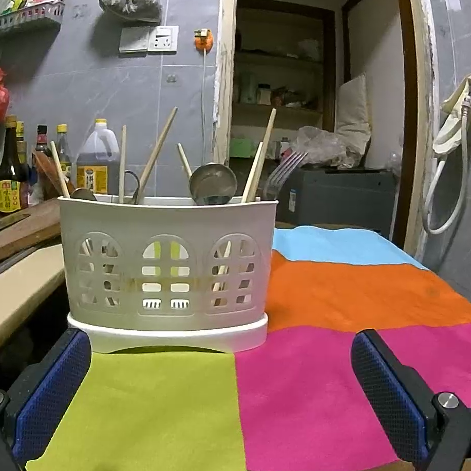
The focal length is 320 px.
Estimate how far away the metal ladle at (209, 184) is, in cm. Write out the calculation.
Real size ≈ 4.3 cm
Endpoints: (189, 184), (237, 184)
Size in pixels = 237 - 189 = 48 px
Depth = focal length * real size / size in pixels = 320 * 4.3 / 48 = 28.7 cm
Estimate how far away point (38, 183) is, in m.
0.719
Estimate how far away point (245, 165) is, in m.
2.096
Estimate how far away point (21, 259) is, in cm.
42.0
